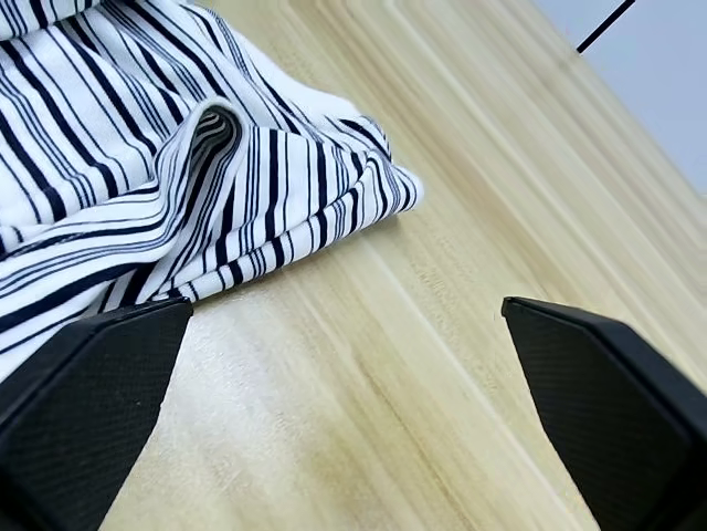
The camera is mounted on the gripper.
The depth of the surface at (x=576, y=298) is 24.9 centimetres.
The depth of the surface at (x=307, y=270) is 15.6 centimetres.
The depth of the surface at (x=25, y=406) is 4.9 centimetres.
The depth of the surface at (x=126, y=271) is 11.3 centimetres.
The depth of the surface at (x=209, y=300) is 13.1 centimetres.
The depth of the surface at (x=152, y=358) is 8.1 centimetres.
